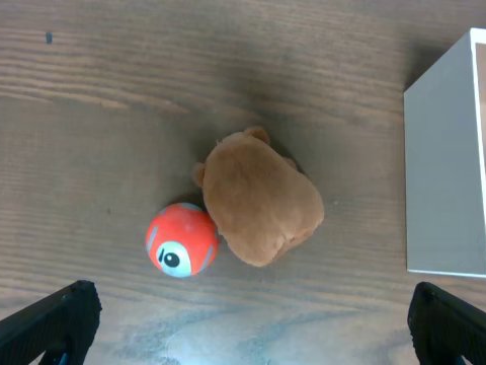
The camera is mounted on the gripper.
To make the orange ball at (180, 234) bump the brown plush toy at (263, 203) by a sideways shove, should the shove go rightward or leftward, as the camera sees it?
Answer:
rightward
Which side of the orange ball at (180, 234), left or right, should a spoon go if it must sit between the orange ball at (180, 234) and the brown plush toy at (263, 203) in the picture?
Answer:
right
